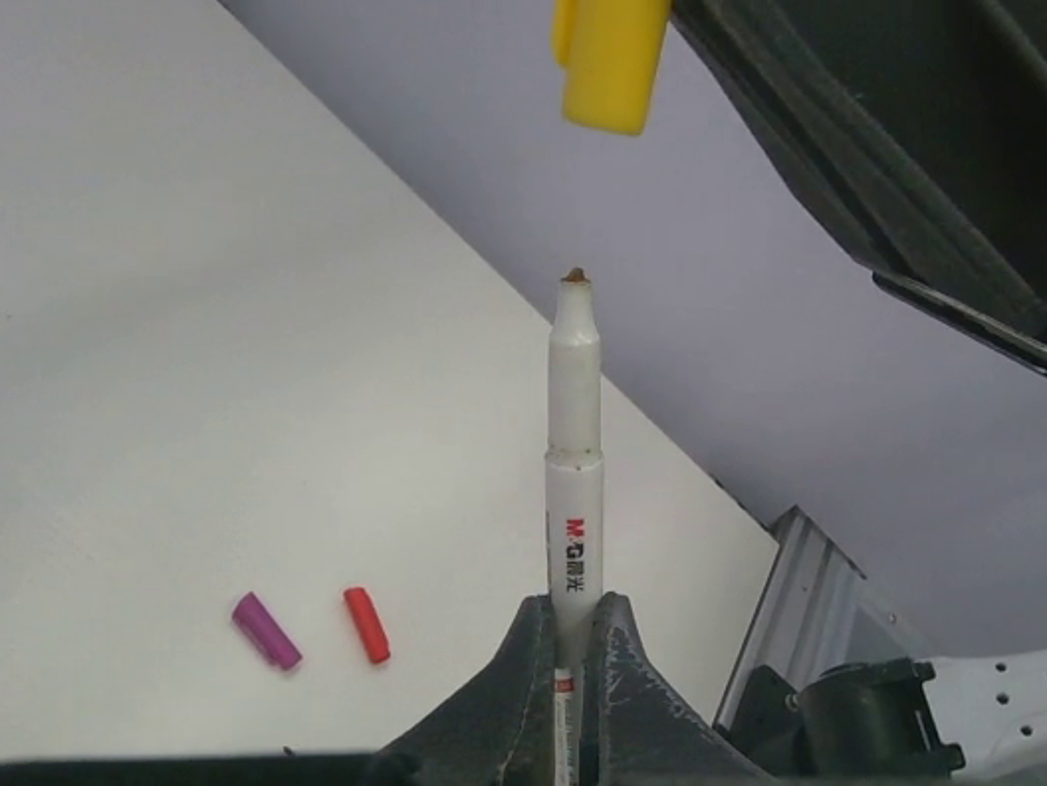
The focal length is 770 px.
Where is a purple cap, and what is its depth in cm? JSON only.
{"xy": [252, 616], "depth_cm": 37.3}
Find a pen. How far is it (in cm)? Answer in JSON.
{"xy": [576, 457], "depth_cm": 12.5}
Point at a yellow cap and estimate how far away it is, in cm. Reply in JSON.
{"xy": [605, 40], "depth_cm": 9.2}
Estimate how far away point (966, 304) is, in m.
0.123
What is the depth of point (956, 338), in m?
0.596
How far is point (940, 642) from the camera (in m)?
0.745
